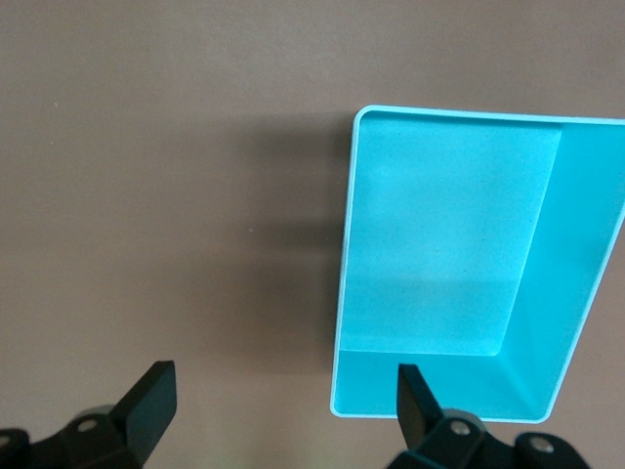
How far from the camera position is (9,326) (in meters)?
0.483

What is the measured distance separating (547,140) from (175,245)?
0.427 metres

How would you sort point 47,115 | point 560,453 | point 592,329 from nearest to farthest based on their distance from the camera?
point 560,453 → point 47,115 → point 592,329

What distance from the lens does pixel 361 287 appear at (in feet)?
1.514

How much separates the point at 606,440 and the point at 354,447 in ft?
1.234

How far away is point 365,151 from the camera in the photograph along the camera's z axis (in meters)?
0.402

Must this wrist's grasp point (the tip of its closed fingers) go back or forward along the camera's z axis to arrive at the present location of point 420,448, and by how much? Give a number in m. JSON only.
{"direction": "back", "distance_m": 0.068}

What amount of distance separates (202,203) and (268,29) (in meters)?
0.191

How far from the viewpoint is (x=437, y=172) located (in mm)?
409

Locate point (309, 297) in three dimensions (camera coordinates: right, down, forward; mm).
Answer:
(-7, 76, 467)

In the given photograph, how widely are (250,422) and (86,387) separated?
0.234 meters

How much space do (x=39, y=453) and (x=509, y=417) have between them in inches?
17.65

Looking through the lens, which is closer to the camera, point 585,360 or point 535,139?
point 535,139

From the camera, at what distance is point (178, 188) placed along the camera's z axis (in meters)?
0.416

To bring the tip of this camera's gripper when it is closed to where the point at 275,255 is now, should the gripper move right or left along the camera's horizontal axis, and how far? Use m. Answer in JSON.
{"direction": "left", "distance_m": 0.035}

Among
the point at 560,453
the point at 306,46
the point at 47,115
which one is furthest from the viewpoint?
the point at 47,115

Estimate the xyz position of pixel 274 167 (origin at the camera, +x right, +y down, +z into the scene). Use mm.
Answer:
(-43, -74, 408)

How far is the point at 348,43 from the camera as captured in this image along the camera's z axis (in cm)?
36.4

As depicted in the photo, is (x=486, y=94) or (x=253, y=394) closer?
(x=486, y=94)

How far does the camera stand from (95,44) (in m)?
0.364

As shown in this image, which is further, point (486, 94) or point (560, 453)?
point (486, 94)

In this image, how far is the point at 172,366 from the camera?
14.9 centimetres

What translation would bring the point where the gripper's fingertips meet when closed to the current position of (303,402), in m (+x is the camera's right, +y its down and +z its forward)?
(-0.006, 0.174, 0.366)

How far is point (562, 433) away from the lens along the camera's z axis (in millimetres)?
554

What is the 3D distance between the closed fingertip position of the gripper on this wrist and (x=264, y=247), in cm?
28.7

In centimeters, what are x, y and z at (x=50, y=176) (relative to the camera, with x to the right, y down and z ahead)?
(-29.1, -6.6, 41.1)

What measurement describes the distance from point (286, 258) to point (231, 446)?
0.324 meters
